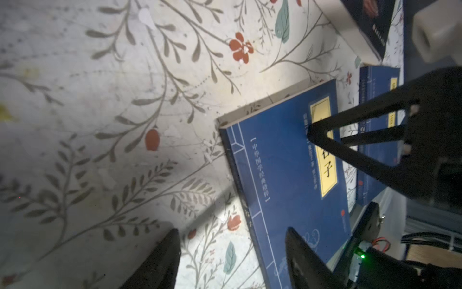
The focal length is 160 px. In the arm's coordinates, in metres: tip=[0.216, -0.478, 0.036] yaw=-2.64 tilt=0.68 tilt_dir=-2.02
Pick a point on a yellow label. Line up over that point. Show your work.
Yellow label: at (320, 108)
Where the gripper would land: (215, 220)
Error right in the image ≈ 0.102 m
Error up in the image ≈ 0.075 m
Image right, in the arm's axes = (cos(yaw), sin(yaw)) = (cos(-2.64), sin(-2.64)) = (-0.877, -0.481)
Image up, in the arm's axes = (-sin(yaw), cos(yaw)) = (0.481, -0.877)
Move = error right × image right + error up × image up = 0.102 × (-0.877, -0.481) + 0.075 × (0.481, -0.877) = (-0.053, -0.115) m
Goal = tip + move = (0.216, -0.478) + (-0.053, -0.115) = (0.163, -0.593) m
Distance to move = √((-0.053)² + (-0.115)²) = 0.127 m
Lined up to begin with (within 0.02 m)? 0.127 ≥ 0.02, so no
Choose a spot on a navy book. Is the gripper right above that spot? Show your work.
Navy book: at (289, 177)
Where the gripper would land: (215, 220)
Error right in the image ≈ 0.062 m
Error up in the image ≈ 0.021 m
Image right, in the arm's axes = (cos(yaw), sin(yaw)) = (cos(-2.64), sin(-2.64)) = (-0.877, -0.481)
Image up, in the arm's axes = (-sin(yaw), cos(yaw)) = (0.481, -0.877)
Move = error right × image right + error up × image up = 0.062 × (-0.877, -0.481) + 0.021 × (0.481, -0.877) = (-0.044, -0.048) m
Goal = tip + move = (0.216, -0.478) + (-0.044, -0.048) = (0.172, -0.526) m
Distance to move = √((-0.044)² + (-0.048)²) = 0.065 m
Lined up (within 0.02 m)? 0.065 ≥ 0.02, so no
